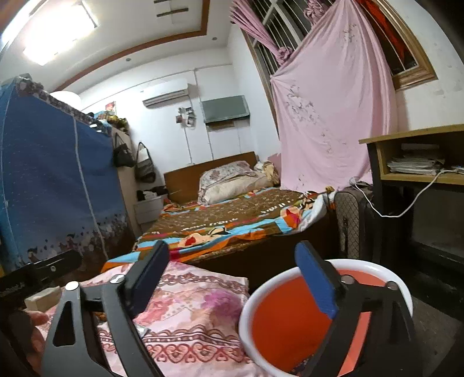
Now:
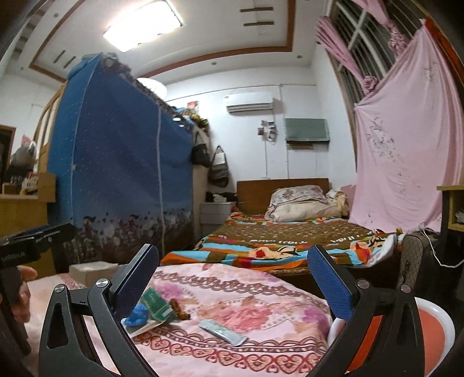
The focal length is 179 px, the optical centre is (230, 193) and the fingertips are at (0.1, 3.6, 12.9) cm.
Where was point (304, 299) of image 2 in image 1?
[209, 283]
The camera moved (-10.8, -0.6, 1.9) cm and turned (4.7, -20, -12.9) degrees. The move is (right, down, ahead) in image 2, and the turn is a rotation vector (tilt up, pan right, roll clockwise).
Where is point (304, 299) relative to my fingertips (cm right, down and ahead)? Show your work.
In image 1: (209, 283)
Lens distortion: too large to triangulate
Depth ~ 25.6 cm
Right of the camera ~ 13.2 cm
Down from the camera ~ 18.6 cm
From the fingertips = (right, down, depth) - fingertips = (13.2, 18.6, 25.6) - (0.1, 3.6, 12.9) = (13.1, 15.0, 12.7) cm
Between the fingers? no
